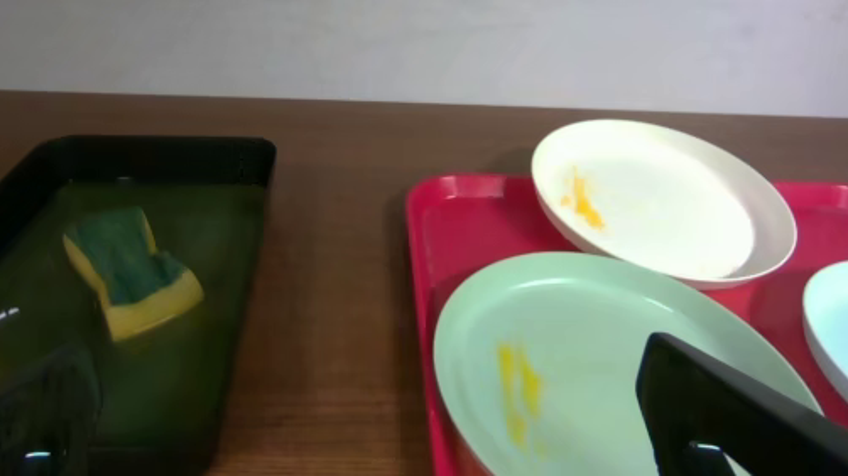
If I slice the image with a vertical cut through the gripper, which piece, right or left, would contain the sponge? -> Left.
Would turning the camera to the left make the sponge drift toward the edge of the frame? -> No.
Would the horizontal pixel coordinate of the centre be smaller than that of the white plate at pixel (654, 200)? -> Yes.
